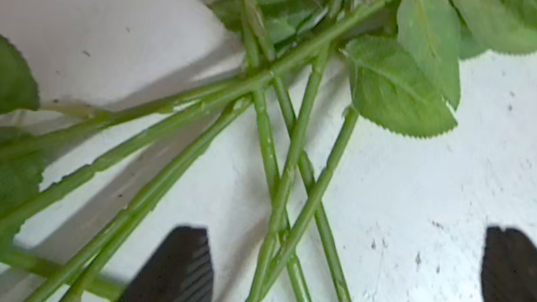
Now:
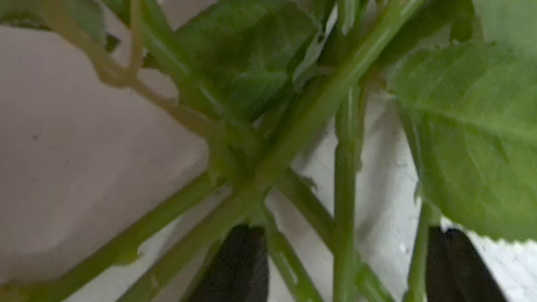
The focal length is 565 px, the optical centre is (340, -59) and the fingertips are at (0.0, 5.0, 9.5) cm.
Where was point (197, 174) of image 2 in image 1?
[226, 74]
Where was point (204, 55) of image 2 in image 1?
[261, 5]
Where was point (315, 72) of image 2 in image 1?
[310, 32]
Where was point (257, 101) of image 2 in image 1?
[277, 36]
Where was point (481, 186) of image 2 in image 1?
[382, 103]
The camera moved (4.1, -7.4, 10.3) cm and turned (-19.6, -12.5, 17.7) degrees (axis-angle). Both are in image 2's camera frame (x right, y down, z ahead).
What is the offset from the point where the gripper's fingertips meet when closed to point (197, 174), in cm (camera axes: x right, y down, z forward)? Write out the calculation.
Same point in image 1: (226, 74)
Lens distortion: small
Without the rotation = (226, 74) rotated by (19.6, 12.5, -17.7) degrees = (366, -112)
Disparity in y = -112 − 174 = -286 px
Pixels from centre = -112 − (-59) = -53 px
Depth = (focal length × move down − pixels from centre × move ahead) ÷ disparity = (565 × (-7.4) − (-53) × 10.3) ÷ (-286) = (-4181 − (-545.9)) ÷ (-286) = -3635.1 ÷ (-286) = 12.7 cm
Right of the camera ≈ -3.2 cm
Down from the camera ≈ 4.9 cm
From the fingertips = (right, down, depth) − fingertips = (-3.2, 4.9, 12.7) − (0.0, 5.0, 9.5) = (-3.2, -0.1, 3.2) cm
Between the fingers? no
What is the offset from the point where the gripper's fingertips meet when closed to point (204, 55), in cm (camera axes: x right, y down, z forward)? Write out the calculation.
Same point in image 1: (261, 5)
Lens distortion: small
Without the rotation = (261, 5) rotated by (19.6, 12.5, -17.7) degrees = (377, -186)
Disparity in y = -186 − 55 = -241 px
Pixels from centre = -186 − (-59) = -127 px
Depth = (focal length × move down − pixels from centre × move ahead) ÷ disparity = (565 × (-7.4) − (-127) × 10.3) ÷ (-241) = (-4181 − (-1308.1)) ÷ (-241) = -2872.9 ÷ (-241) = 11.9 cm
Right of the camera = (x − centre x) × depth ÷ focal length = (204 − 340) × 11.9 ÷ 565 = -2.9 cm
Down from the camera = (y − centre y) × depth ÷ focal length = (55 − (-59)) × 11.9 ÷ 565 = 2.4 cm
From the fingertips = (right, down, depth) − fingertips = (-2.9, 2.4, 11.9) − (0.0, 5.0, 9.5) = (-2.9, -2.6, 2.4) cm
Between the fingers? no
